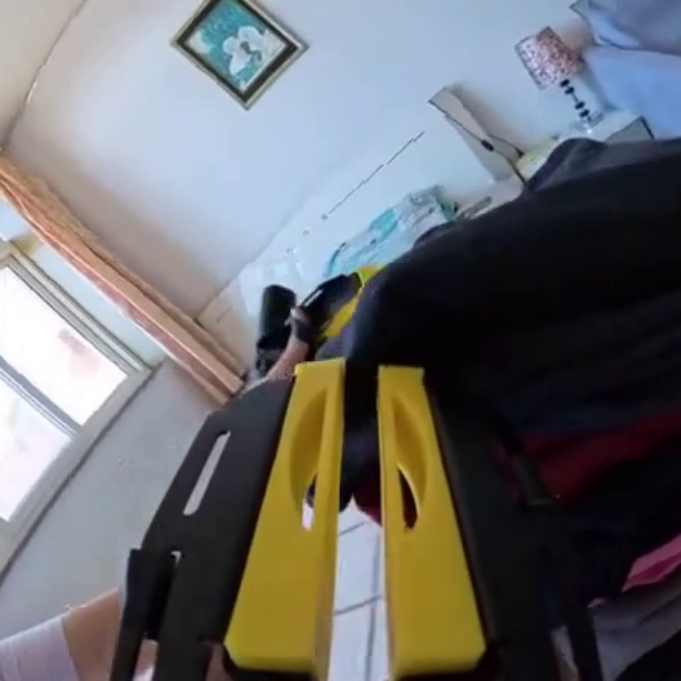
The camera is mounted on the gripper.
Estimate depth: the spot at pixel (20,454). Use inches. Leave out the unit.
68.8
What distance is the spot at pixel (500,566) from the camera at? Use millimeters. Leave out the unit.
63
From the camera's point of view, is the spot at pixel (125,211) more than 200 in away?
No
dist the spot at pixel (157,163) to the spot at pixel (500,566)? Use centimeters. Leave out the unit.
278.9
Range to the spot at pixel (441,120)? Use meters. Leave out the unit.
2.093
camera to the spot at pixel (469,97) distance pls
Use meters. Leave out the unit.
2.030
